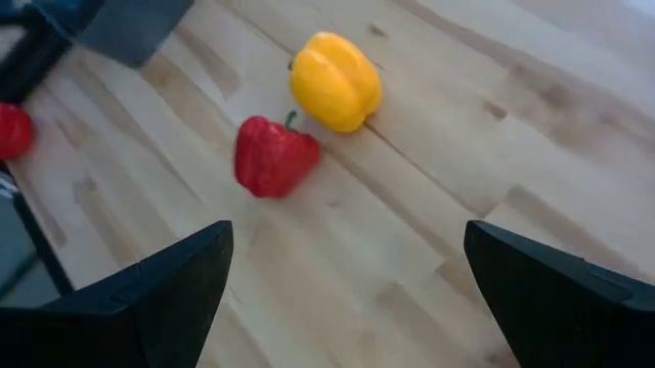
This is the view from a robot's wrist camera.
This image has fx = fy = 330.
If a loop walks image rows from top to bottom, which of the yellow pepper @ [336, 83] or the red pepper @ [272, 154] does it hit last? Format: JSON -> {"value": "the red pepper"}
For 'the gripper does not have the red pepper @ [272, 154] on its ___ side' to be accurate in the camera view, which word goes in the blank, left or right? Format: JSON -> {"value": "right"}
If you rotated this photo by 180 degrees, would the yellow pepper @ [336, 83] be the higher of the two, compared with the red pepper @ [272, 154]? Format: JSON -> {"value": "no"}
